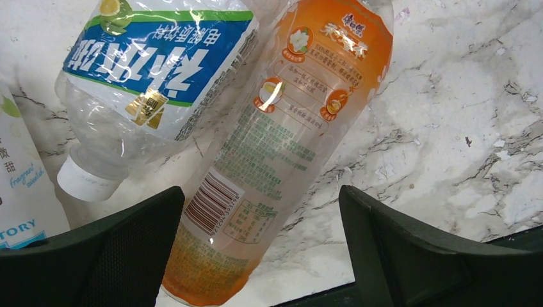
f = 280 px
The forward offset of the orange bottle at (282,128) from the gripper's fingertips along the gripper's axis is 1.4 centimetres.
The sideways correction needed to align the end effector with the orange bottle at (282,128) is 1.1 centimetres to the right.
